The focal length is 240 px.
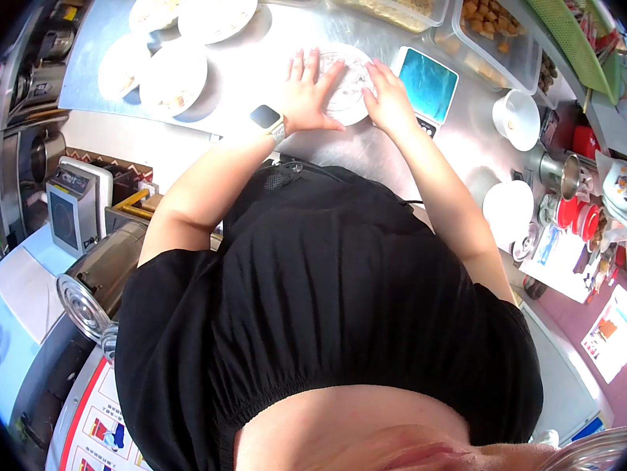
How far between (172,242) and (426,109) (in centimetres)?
51.9

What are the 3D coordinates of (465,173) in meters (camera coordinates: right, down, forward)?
(0.418, -0.173, 0.555)

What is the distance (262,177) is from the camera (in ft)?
1.28

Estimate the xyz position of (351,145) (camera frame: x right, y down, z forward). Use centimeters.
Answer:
(8.3, -20.0, 50.4)

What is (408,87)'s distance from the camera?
40.3 centimetres

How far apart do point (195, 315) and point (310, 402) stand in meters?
0.10

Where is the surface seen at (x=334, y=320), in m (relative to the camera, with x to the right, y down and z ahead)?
(0.015, 0.062, 0.170)

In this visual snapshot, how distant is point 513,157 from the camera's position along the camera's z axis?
51.1 cm

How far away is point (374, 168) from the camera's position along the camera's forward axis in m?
0.52

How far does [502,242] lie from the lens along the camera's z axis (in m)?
0.63

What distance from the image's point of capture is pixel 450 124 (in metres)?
0.52

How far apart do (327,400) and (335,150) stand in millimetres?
478

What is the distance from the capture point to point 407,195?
0.52m

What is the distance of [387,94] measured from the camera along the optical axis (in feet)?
1.08

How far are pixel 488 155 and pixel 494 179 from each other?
72 millimetres

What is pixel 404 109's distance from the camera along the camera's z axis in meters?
0.33
